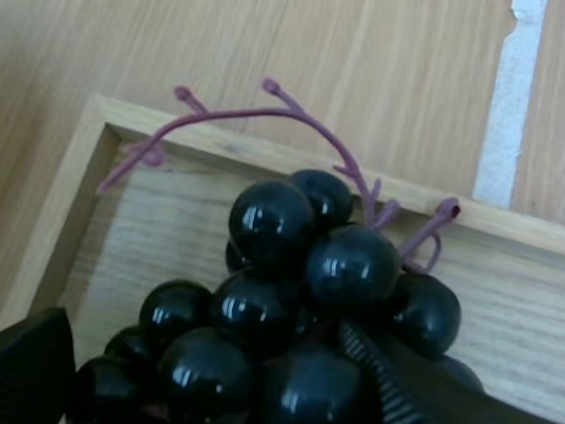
the grapes at pixel (x=305, y=259) z distance from camera (inches)	3.9
line length the surface at (x=197, y=225) to the grapes at pixel (x=305, y=259) (inches)	1.9
nearest to cam (the surface at (x=458, y=72)|the surface at (x=457, y=275))	surface at (x=457, y=275)
the surface at (x=447, y=231) to the surface at (x=457, y=275) dist (inches)	0.5
distance from the surface at (x=65, y=302) to the surface at (x=256, y=32) (inches)	4.1
est. distance the surface at (x=95, y=146) to the surface at (x=458, y=72) (inches)	4.6
depth at the surface at (x=197, y=225) (inches)	5.4
